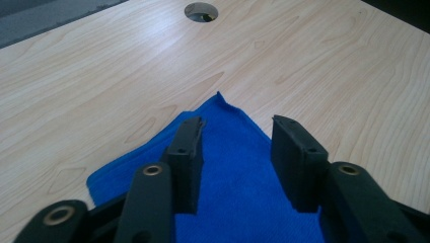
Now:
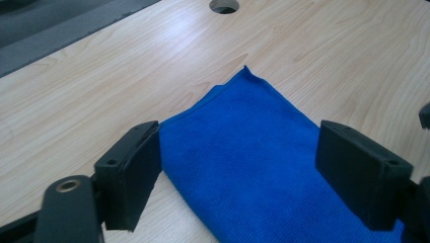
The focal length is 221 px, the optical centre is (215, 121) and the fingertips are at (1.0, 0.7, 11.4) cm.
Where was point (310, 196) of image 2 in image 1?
out of view
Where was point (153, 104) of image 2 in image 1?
[105, 131]
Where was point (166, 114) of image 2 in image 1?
[120, 146]
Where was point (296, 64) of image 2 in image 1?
[278, 87]
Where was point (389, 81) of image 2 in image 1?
[376, 112]
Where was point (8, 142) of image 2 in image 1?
out of view
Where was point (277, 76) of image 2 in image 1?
[256, 101]
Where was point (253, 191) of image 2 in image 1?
out of view
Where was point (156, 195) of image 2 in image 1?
out of view
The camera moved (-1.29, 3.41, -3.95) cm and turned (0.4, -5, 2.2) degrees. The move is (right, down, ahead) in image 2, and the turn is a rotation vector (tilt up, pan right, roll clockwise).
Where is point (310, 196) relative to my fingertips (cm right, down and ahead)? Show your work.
In image 1: out of view, so can't triangulate
Depth ~ 19.1 cm
Right of the camera = (x - centre x) * depth / focal length = (310 - 215) * 19.1 / 221 = 8.2 cm
Down from the camera = (y - centre y) * depth / focal length = (196 - 121) * 19.1 / 221 = 6.5 cm
From the fingertips = (right, down, depth) - fingertips = (8.2, 6.5, 19.1) - (1.0, 0.7, 11.4) = (7.2, 5.8, 7.7) cm
Between the fingers? no
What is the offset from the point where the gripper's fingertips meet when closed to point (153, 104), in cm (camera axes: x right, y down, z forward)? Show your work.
In image 1: (105, 131)
Lens distortion: small
Without the rotation = (105, 131) rotated by (-0.4, 5, -2.2) degrees = (129, 136)
Disparity in y = 136 - 104 = 32 px
Pixels from centre = 136 - 121 = 15 px
Depth = (focal length * move down - pixels from centre * move ahead) / disparity = (221 * 3.41 - 15 * (-3.95)) / 32 = (753.61 - (-59.25)) / 32 = 812.86 / 32 = 25.4 cm
Right of the camera = (x - centre x) * depth / focal length = (153 - 215) * 25.4 / 221 = -7.1 cm
Down from the camera = (y - centre y) * depth / focal length = (104 - 121) * 25.4 / 221 = -2.0 cm
From the fingertips = (right, down, depth) - fingertips = (-7.1, -2.0, 25.4) - (1.0, 0.7, 11.4) = (-8.1, -2.7, 14.0) cm
Between the fingers? no
